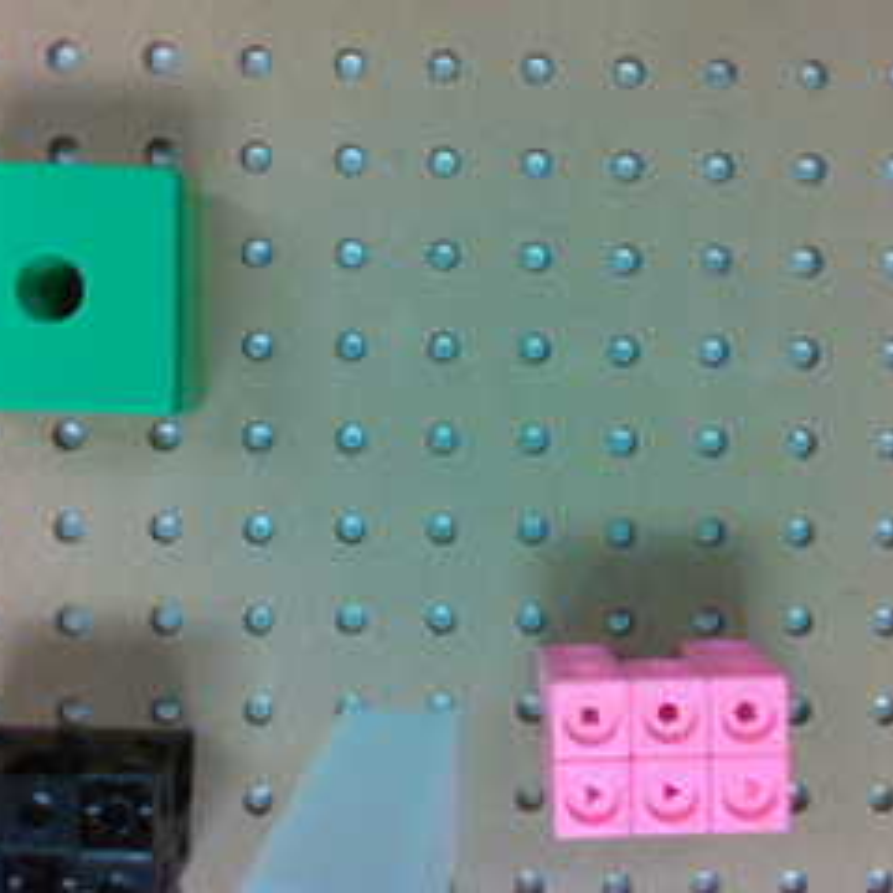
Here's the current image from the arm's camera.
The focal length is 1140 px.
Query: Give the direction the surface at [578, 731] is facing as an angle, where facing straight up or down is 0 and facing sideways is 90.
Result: 13°.
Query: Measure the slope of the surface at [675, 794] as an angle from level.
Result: 2°.
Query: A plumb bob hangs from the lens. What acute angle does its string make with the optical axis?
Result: 3°.
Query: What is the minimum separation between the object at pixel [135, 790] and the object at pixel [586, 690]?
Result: 9.3 centimeters.
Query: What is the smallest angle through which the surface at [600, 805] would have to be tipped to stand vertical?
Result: 86°.
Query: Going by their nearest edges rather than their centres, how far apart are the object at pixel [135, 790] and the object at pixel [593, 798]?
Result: 9.3 centimeters.
